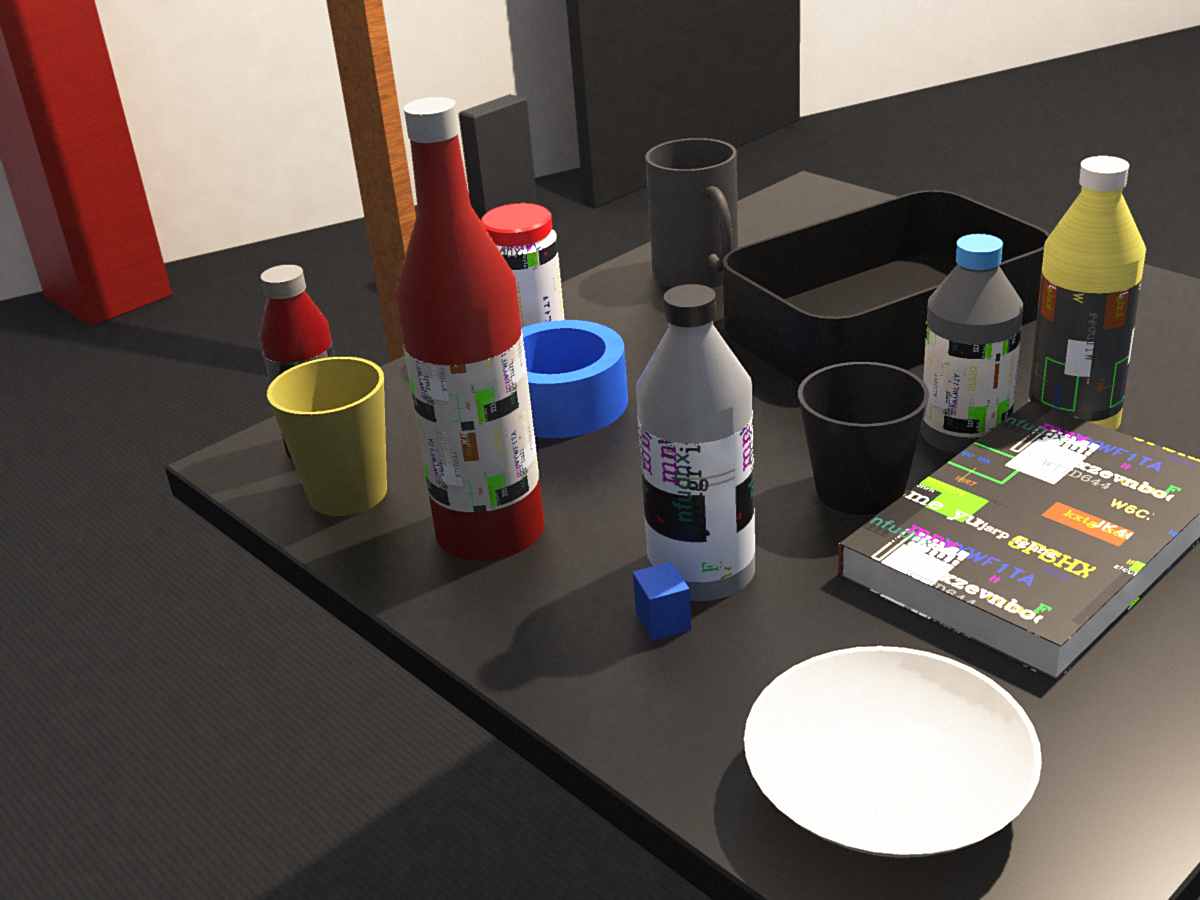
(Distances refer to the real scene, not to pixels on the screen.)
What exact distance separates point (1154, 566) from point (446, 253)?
0.472 metres

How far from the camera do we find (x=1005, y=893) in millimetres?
668

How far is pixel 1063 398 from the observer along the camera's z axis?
0.989 m

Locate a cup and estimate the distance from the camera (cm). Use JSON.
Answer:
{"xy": [335, 437], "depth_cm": 94.4}

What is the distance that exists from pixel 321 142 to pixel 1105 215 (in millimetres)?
2554

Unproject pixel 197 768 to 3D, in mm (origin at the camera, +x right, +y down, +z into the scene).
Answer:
(-518, 410, 1780)

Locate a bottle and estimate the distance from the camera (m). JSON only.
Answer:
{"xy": [1089, 300], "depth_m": 0.943}

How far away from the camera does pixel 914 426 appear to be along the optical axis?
906 millimetres

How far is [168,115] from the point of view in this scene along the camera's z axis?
9.993 ft

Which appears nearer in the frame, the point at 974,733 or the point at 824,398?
the point at 974,733

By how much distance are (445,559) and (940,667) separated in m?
0.342

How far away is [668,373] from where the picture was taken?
807mm

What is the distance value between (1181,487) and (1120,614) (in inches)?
4.56

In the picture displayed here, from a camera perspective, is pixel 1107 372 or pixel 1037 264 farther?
pixel 1037 264

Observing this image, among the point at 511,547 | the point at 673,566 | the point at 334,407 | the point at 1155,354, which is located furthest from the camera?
the point at 1155,354

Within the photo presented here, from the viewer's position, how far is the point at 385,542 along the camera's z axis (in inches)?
37.67

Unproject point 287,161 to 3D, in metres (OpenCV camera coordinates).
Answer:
(-0.724, -0.668, 3.202)

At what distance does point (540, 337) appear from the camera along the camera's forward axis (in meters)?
1.109

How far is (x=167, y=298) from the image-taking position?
302.5 cm
